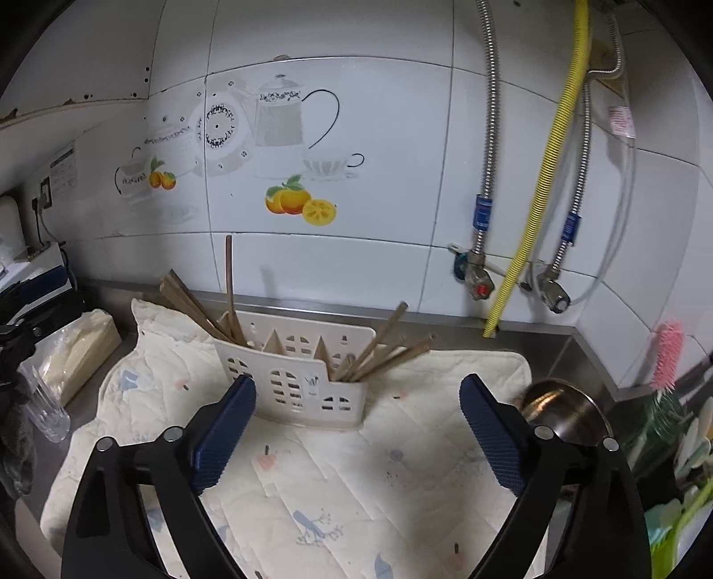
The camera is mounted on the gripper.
camera to the spot at (x=459, y=432) distance pls
Answer in centimetres.
35.6 cm
Range to the spot at (x=223, y=105) in centimetres?
27.1 cm
How far back from the lens is the yellow gas hose located at (x=553, y=155) in centimetres?
21.5 cm
Tell me the distance from the camera to the chopstick holder located at (x=293, y=378). Answer in centimetres.
30.1 cm
Straight-line distance, the chopstick holder located at (x=293, y=378) to the steel worktop located at (x=445, y=325) in centimetres?
23.7 cm
what depth is the steel worktop located at (x=445, y=325) at
Answer in centimetres.
40.2 cm
Along the viewing direction, how far away is the spot at (x=250, y=267) in centimetres?
40.6 cm
what depth is the spot at (x=471, y=238) at
Answer in centimetres.
34.8 cm
